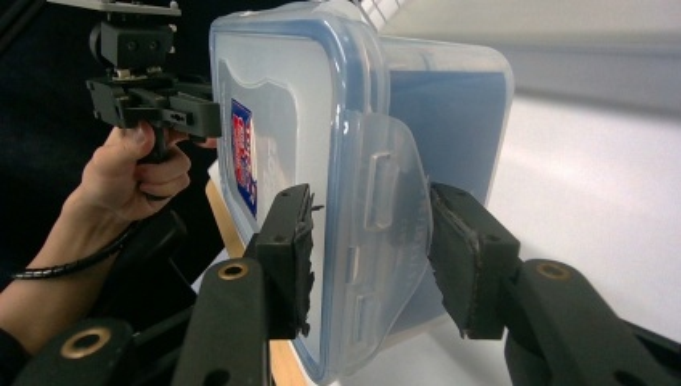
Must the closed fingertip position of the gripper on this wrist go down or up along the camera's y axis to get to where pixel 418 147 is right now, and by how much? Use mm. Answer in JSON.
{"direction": "up", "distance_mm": 20}

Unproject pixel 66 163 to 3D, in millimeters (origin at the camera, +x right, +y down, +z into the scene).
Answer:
(-810, -87, 1027)

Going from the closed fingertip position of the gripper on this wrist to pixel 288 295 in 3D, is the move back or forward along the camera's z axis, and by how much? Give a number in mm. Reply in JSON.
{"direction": "back", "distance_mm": 40}

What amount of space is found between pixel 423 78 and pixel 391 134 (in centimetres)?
2.0

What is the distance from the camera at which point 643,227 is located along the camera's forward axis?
0.489 feet

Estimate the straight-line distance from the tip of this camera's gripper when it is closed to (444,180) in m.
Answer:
0.03

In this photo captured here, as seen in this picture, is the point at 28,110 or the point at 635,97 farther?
the point at 28,110

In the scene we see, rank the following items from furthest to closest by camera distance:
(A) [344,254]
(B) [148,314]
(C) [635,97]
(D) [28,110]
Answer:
(D) [28,110], (B) [148,314], (C) [635,97], (A) [344,254]

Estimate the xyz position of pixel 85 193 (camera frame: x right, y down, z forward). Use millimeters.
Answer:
(-217, 1, 296)

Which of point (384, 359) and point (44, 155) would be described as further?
point (44, 155)

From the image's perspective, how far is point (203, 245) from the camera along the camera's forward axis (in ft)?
4.58

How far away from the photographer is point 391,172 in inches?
3.64

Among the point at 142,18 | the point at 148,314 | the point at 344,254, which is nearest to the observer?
the point at 344,254

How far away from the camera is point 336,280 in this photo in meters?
0.10

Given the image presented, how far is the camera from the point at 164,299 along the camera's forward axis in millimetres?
468

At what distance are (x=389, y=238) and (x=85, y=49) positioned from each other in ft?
3.89

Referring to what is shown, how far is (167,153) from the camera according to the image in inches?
11.92

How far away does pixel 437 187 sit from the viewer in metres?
0.10

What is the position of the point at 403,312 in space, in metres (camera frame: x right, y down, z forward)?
(0.026, 0.048, 0.140)

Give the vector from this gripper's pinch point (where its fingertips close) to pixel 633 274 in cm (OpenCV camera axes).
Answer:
(11.2, 2.7, 3.0)

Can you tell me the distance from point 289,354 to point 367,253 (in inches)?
7.65

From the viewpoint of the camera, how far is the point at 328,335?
0.340 ft

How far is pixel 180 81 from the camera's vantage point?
0.982 feet

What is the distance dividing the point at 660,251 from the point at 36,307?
45.9 cm

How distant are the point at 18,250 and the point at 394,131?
1.39m

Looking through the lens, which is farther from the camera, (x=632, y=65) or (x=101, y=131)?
(x=101, y=131)

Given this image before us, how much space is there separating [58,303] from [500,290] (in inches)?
16.02
